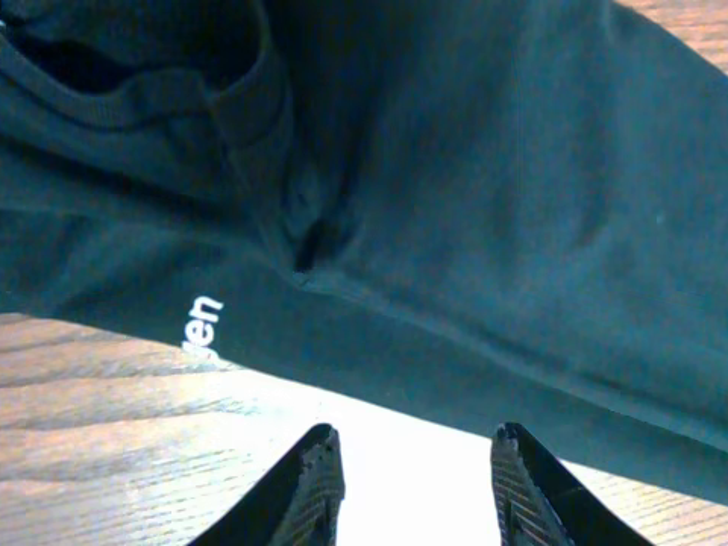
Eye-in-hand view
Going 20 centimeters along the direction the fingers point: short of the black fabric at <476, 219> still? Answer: No.
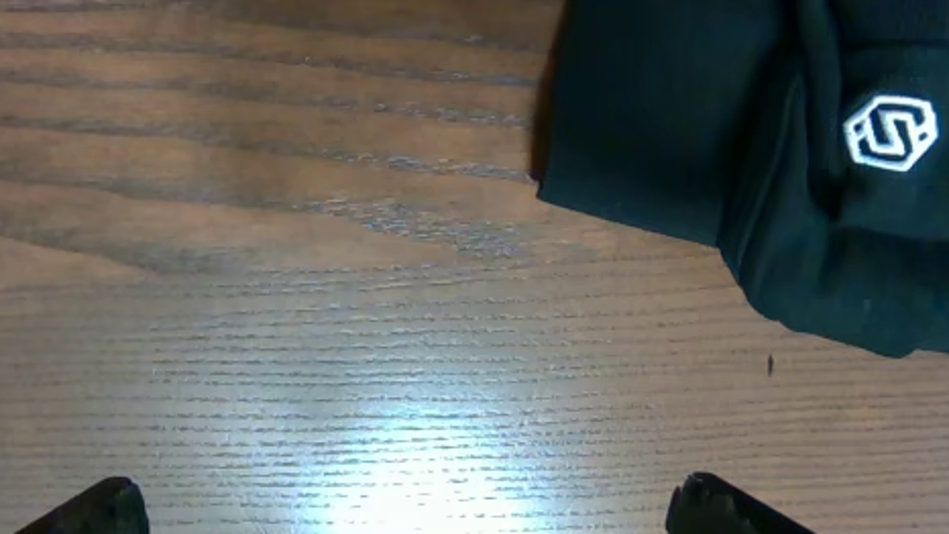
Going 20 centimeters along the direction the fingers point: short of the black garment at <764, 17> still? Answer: No.
